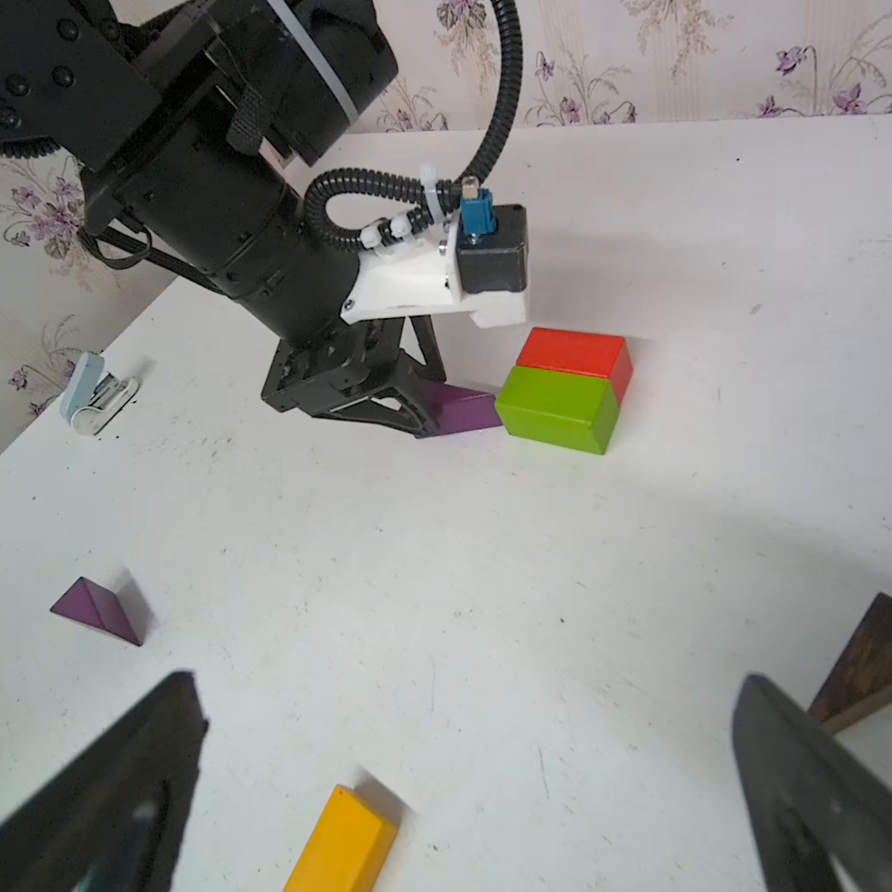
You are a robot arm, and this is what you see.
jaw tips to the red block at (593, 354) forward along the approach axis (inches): 9.3
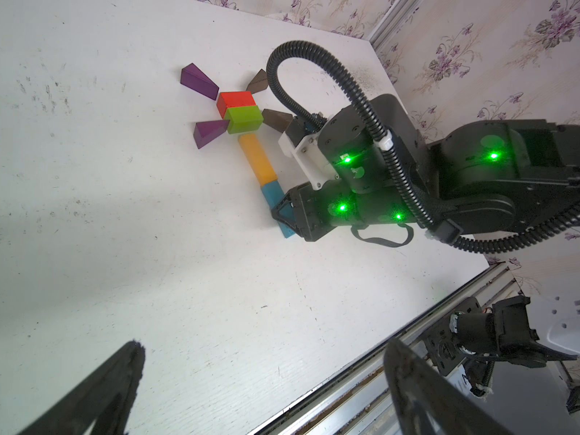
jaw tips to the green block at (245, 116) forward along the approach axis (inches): 14.8
